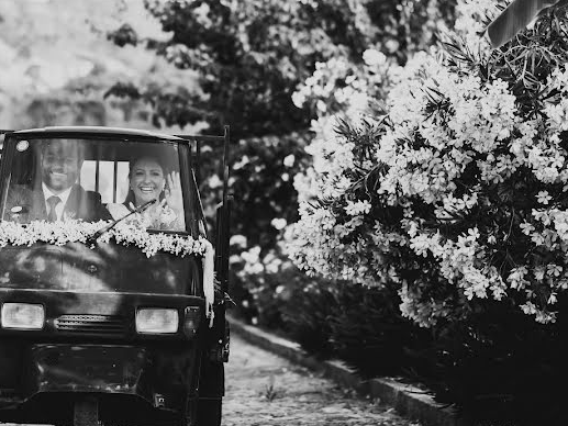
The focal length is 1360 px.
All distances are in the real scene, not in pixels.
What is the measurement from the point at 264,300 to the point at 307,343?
6044 mm

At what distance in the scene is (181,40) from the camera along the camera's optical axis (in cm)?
2602

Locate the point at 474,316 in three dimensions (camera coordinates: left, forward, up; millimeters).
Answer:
(-1381, 9961, -756)

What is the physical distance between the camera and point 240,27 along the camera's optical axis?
24171 mm

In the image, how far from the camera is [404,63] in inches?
963

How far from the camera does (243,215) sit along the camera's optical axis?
25028mm

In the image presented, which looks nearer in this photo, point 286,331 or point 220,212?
point 220,212

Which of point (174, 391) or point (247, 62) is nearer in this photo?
point (174, 391)

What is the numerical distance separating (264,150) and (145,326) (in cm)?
1536

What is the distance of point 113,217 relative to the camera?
29.9 ft

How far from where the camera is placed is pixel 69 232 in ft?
29.0

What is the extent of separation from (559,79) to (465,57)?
898 millimetres

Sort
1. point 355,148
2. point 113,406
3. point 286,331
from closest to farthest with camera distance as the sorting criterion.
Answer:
point 113,406 → point 355,148 → point 286,331

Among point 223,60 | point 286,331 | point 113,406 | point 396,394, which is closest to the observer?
point 113,406

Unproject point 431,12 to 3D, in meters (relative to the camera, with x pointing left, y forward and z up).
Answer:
(-2.65, 24.67, 3.62)

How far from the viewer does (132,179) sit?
9225mm

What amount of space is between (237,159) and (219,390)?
1484 centimetres

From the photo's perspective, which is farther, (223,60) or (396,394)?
(223,60)

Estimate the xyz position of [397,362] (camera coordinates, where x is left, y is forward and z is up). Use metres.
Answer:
(-1.18, 14.22, -1.56)

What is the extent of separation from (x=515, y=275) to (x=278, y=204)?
16247 mm

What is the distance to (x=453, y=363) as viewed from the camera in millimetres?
9982

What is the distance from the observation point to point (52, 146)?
9126 millimetres

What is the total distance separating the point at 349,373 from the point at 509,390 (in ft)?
18.9
